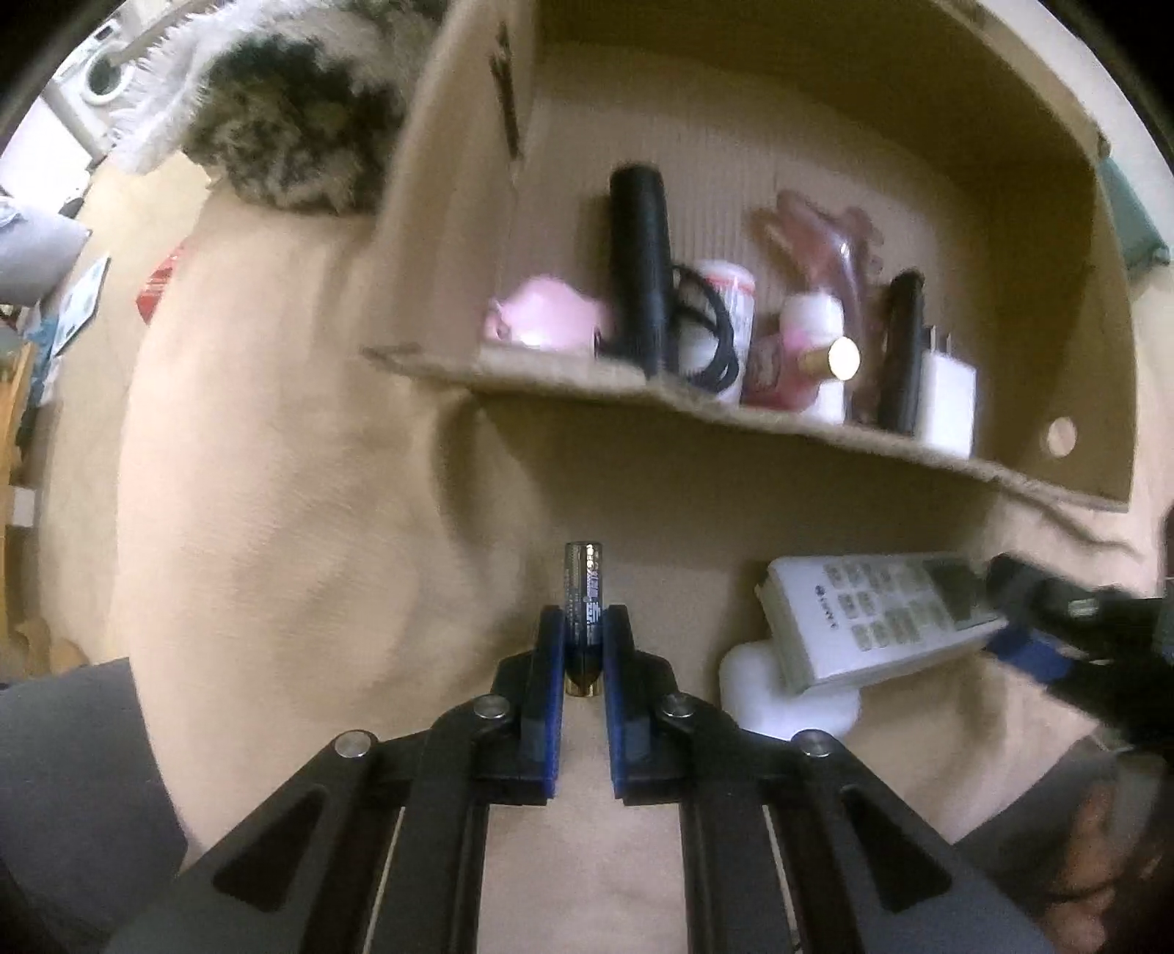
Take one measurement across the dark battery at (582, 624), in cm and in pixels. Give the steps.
Real size: about 4.2 cm
Edge pixels: (582, 541), (582, 696)
Size in pixels = 696 - 541 = 155 px
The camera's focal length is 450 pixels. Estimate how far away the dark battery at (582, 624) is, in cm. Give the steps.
Distance from the camera = focal length * real size / size in pixels = 450 * 4.2 / 155 = 12.2 cm
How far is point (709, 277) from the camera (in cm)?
12.9
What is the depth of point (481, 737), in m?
0.069
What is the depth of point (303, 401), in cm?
13.5
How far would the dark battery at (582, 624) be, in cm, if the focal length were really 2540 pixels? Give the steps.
Distance from the camera = focal length * real size / size in pixels = 2540 * 4.2 / 155 = 68.8 cm
